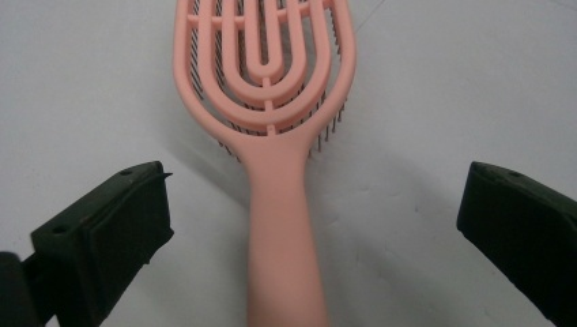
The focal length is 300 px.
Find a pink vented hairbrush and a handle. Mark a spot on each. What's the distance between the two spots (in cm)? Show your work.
Pink vented hairbrush: at (266, 104), depth ≈ 11.5 cm
Handle: at (285, 286), depth ≈ 8.9 cm
Offset in the image plane ≈ 6.1 cm
Depth offset = 11.5 − 8.9 = 2.6 cm
Distance = √(offset in the image plane² + depth offset²) = √(6.1² + 2.6²) = 6.6 cm
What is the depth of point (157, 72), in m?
0.155
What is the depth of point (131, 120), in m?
0.144
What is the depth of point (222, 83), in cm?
12.3
